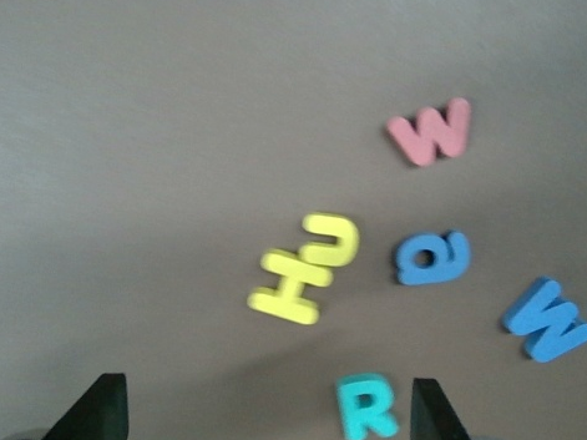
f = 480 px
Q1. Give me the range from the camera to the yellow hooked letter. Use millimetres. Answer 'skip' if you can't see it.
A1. 222 mm

